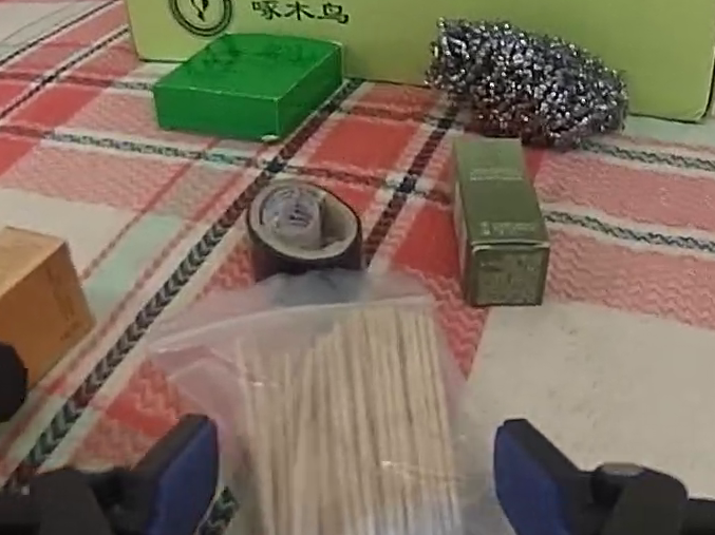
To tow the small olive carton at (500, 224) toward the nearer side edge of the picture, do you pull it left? no
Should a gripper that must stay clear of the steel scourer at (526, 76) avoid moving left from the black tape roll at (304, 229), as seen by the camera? no
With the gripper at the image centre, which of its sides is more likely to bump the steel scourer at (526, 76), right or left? right
